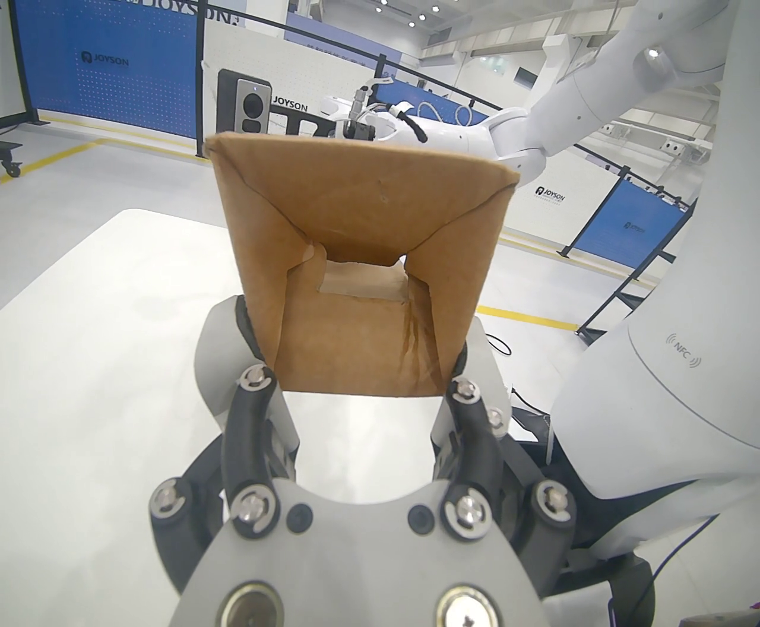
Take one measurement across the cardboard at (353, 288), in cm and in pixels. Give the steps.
Real span ~ 8.4 cm
Edges: (347, 393), (363, 142)
Apparent span = sqrt((363 - 347)**2 + (393 - 142)**2) = 252 px
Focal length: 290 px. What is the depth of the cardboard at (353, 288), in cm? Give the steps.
Depth = focal length * real span / apparent span = 290 * 8.4 / 252 = 9.7 cm
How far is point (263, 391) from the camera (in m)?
0.084
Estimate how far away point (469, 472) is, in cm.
6.8
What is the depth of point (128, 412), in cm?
28.1
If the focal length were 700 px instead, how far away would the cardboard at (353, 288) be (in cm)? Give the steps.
Depth = focal length * real span / apparent span = 700 * 8.4 / 252 = 23.3 cm
